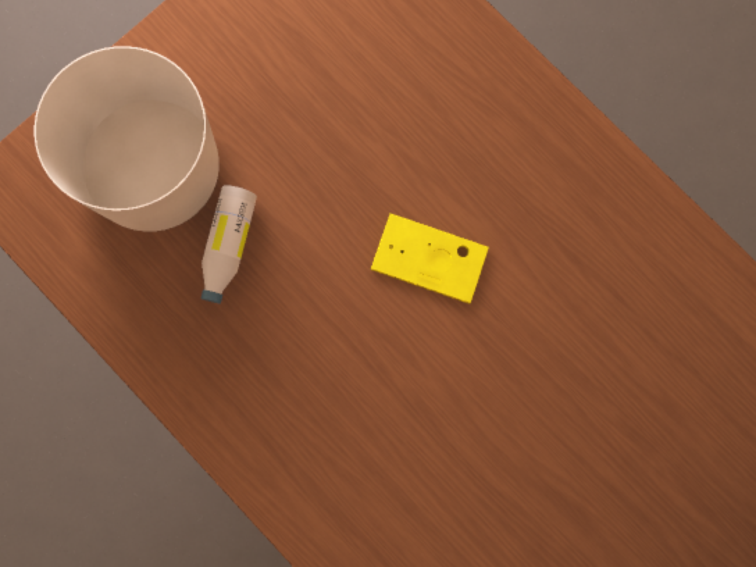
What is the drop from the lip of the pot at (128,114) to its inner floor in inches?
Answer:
6.1 inches
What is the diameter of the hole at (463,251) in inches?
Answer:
0.7 inches
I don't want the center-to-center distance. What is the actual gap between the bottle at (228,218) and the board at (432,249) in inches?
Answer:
7.6 inches
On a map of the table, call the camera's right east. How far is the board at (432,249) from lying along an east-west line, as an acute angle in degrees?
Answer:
19 deg
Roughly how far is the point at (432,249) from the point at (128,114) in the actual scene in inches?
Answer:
20.2 inches
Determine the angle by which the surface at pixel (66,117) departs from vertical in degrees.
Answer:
3 deg
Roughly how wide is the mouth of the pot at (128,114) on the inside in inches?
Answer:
8.7 inches
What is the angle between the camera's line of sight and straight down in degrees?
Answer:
9 deg
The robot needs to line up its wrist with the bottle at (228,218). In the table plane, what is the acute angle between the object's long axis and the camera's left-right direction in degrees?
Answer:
77 deg
